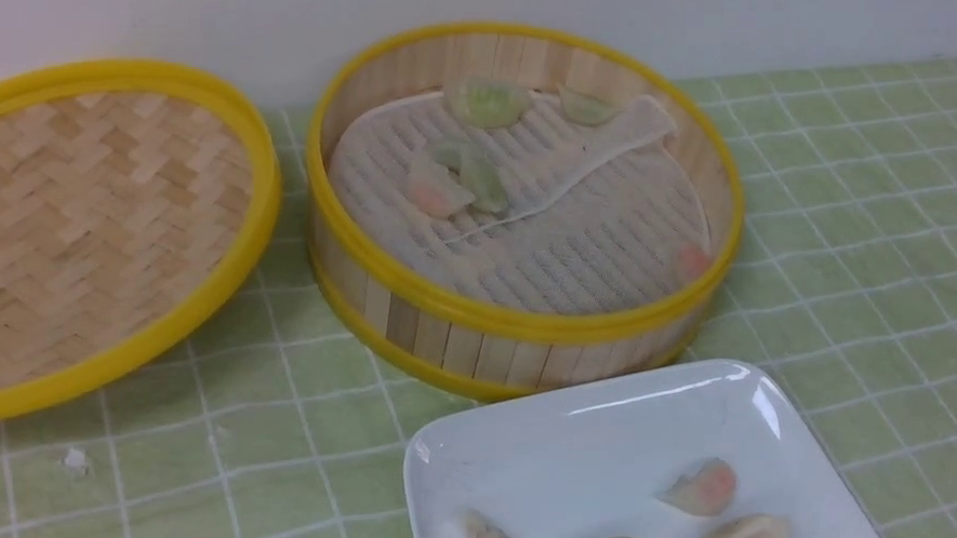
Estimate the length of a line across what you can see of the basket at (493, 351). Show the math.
Physical span ≈ 25.1 cm
Opposite edges: (311, 217), (743, 202)
Span in pixels = √((743 − 311)² + (217 − 202)²) = 432 px
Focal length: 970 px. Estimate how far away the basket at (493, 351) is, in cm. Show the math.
Depth = focal length × physical span ÷ span in pixels = 970 × 25.1 ÷ 432 = 56.4 cm
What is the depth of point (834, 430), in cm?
57.8
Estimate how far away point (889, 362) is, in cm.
62.0
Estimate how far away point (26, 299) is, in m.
0.509
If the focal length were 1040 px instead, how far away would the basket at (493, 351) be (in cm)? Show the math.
Depth = focal length × physical span ÷ span in pixels = 1040 × 25.1 ÷ 432 = 60.4 cm
